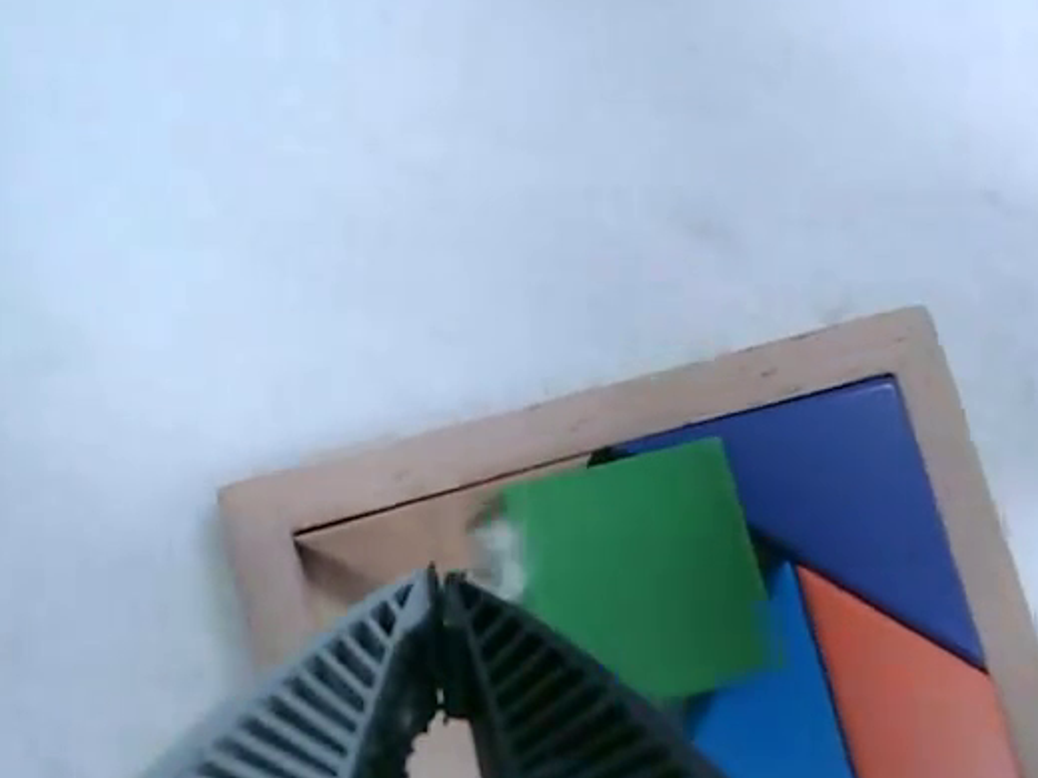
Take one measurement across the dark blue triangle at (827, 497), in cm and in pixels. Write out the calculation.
Physical span ≈ 3.4 cm
Opposite edges: (792, 563), (893, 380)
Apparent span = sqrt((893 - 792)^2 + (563 - 380)^2) = 209 px
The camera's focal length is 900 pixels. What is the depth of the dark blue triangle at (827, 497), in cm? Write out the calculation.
Distance from the camera = focal length * physical span / apparent span = 900 * 3.4 / 209 = 14.6 cm
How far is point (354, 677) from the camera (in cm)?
10.6
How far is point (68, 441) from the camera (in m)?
0.151
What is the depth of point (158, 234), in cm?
15.6
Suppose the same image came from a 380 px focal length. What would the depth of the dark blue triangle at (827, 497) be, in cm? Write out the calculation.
Distance from the camera = focal length * physical span / apparent span = 380 * 3.4 / 209 = 6.2 cm
